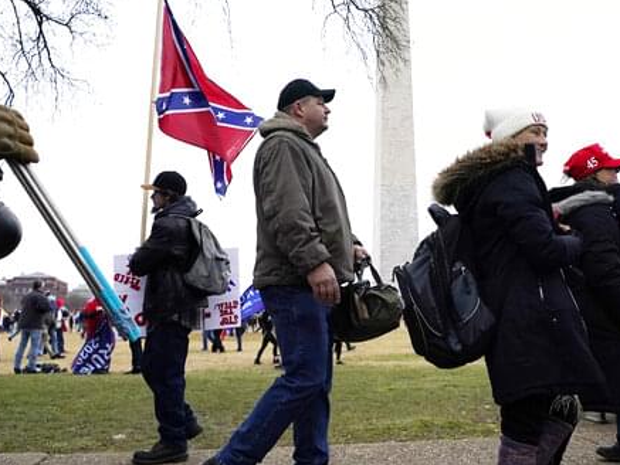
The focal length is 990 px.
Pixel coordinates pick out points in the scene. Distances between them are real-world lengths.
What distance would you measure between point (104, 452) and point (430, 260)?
11.2 ft

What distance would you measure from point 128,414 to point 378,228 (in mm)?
24525

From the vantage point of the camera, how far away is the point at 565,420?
351cm

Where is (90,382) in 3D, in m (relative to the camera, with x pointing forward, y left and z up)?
(12.47, 2.55, -1.75)

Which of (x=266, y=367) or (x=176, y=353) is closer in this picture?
(x=176, y=353)

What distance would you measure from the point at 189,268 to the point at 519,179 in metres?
3.30

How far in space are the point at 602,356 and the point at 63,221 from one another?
6.85ft

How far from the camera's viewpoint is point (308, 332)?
4417 millimetres

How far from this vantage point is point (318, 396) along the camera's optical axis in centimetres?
451

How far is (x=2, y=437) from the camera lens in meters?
7.13

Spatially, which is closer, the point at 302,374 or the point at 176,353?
the point at 302,374

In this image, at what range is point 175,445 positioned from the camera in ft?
19.4

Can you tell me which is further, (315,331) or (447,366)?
(315,331)

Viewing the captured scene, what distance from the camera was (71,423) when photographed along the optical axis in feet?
26.1

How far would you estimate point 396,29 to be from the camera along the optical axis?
11.9 m

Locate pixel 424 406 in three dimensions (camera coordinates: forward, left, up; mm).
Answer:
(8211, -951, -1420)

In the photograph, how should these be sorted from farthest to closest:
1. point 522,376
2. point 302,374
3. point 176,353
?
point 176,353, point 302,374, point 522,376

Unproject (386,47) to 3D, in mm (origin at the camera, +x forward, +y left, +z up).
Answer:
(11715, -910, 2204)

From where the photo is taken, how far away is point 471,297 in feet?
11.2

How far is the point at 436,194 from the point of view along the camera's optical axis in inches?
145

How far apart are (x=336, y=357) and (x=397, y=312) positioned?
12334 millimetres

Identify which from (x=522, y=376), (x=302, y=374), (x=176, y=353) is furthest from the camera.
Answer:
(x=176, y=353)

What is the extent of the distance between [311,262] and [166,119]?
10324mm
